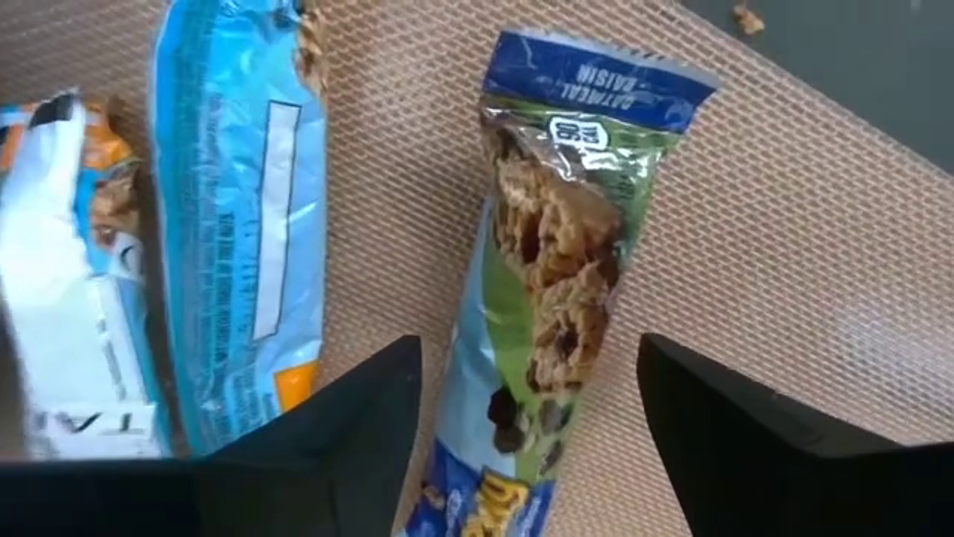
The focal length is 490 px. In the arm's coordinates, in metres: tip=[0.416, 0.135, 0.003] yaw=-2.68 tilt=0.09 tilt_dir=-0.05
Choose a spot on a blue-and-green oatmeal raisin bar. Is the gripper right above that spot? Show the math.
Blue-and-green oatmeal raisin bar: at (552, 284)
Going straight down, the gripper lands at: (529, 352)
Error right in the picture ≈ 0.004 m
Error up in the picture ≈ 0.021 m
Picture right, in the arm's axes = (cos(yaw), sin(yaw)) = (cos(-2.68), sin(-2.68)) = (-0.895, -0.445)
Picture up, in the arm's axes = (-sin(yaw), cos(yaw)) = (0.445, -0.895)
Move = error right * picture right + error up * picture up = 0.004 * (-0.895, -0.445) + 0.021 * (0.445, -0.895) = (0.006, -0.021) m
Goal = tip + move = (0.416, 0.135) + (0.006, -0.021) = (0.422, 0.114) m
Distance to move = sqrt(0.006^2 + (-0.021)^2) = 0.022 m
Lined up (within 0.02 m)? 0.022 >= 0.02, so no
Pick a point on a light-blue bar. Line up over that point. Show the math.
Light-blue bar: at (239, 224)
Going straight down, the gripper lands at: (529, 352)
Error right in the picture ≈ -0.053 m
Error up in the picture ≈ 0.032 m
Picture right, in the arm's axes = (cos(yaw), sin(yaw)) = (cos(-2.68), sin(-2.68)) = (-0.895, -0.445)
Picture up, in the arm's axes = (-sin(yaw), cos(yaw)) = (0.445, -0.895)
Move = error right * picture right + error up * picture up = -0.053 * (-0.895, -0.445) + 0.032 * (0.445, -0.895) = (0.062, -0.005) m
Goal = tip + move = (0.416, 0.135) + (0.062, -0.005) = (0.478, 0.130) m
Distance to move = sqrt(0.062^2 + (-0.005)^2) = 0.062 m
Lined up before moving (within 0.02 m)? 0.062 >= 0.02, so no
